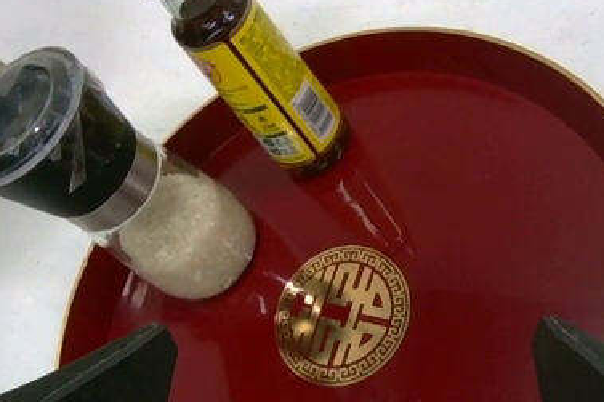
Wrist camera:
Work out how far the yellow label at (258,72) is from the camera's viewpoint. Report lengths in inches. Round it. 11
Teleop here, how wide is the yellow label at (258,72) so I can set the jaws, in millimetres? 40
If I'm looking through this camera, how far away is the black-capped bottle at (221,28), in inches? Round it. 10
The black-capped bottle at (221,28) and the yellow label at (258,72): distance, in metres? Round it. 0.03
